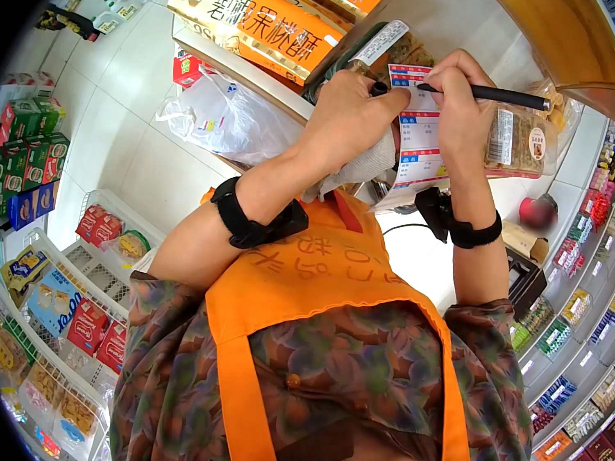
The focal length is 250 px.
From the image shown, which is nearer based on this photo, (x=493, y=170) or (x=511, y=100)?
(x=511, y=100)

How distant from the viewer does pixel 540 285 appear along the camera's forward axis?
40.58 inches

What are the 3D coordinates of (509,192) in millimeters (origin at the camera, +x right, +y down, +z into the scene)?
(1387, -290, 1330)

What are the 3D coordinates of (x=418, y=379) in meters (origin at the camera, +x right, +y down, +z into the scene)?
(0.080, 0.115, 0.154)

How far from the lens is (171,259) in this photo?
0.722 ft

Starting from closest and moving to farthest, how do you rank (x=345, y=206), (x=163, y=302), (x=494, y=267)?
(x=163, y=302)
(x=494, y=267)
(x=345, y=206)

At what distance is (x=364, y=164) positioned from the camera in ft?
0.689

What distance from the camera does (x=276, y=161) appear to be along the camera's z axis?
0.628ft

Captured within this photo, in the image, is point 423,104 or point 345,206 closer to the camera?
point 423,104

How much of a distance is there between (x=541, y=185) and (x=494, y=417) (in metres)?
2.076

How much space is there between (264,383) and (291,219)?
0.524ft

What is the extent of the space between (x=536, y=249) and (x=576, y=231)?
1.228ft

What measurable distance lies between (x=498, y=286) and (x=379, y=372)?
19.3 centimetres

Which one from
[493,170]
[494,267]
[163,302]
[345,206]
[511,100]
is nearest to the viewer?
[511,100]

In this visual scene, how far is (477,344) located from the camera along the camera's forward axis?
0.214 meters

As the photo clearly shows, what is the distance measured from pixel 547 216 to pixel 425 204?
164.7 cm

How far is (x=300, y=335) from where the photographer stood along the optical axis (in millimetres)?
172

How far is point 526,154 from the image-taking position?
0.256 metres

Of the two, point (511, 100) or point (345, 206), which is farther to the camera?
point (345, 206)

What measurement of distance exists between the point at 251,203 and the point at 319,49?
0.178 meters

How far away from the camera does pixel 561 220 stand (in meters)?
1.060

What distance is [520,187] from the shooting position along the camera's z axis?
4.310 ft

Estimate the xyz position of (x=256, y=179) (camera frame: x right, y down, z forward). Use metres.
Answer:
(-0.041, -0.040, 0.195)
